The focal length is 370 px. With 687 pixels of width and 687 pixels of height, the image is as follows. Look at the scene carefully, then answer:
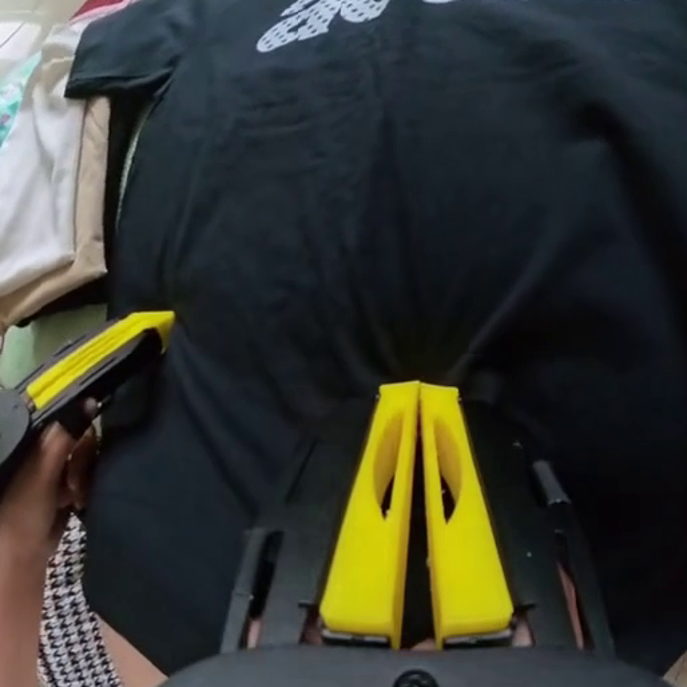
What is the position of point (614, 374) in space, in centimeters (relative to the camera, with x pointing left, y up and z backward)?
(-9.1, -0.8, -10.4)

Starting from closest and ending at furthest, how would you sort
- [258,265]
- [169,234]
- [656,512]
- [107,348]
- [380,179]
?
[656,512]
[380,179]
[258,265]
[107,348]
[169,234]

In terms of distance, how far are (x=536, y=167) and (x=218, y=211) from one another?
181 millimetres

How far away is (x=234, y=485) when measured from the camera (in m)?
0.201

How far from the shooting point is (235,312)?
0.204m

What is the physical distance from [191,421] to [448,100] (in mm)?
225

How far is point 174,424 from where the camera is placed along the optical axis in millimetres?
236

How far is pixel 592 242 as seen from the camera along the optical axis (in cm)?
11.0

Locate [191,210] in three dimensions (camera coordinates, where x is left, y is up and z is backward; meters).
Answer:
(0.105, 0.091, -0.243)

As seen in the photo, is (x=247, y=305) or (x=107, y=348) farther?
(x=107, y=348)

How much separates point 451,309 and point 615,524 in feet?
0.354

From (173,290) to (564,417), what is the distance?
0.243m

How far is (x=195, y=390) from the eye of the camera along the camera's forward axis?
0.223 m

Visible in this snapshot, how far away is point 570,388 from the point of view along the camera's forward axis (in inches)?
4.46

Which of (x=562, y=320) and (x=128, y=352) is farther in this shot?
(x=128, y=352)

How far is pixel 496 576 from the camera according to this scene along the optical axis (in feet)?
0.180

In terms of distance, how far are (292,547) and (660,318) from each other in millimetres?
130

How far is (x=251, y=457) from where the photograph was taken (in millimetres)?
194

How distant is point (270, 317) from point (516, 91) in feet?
0.512

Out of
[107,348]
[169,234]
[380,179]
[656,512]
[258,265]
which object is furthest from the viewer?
[169,234]

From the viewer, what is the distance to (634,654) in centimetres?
10.1

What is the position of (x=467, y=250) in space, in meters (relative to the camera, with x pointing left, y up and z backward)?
(-0.046, 0.037, -0.137)

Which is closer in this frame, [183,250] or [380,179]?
[380,179]
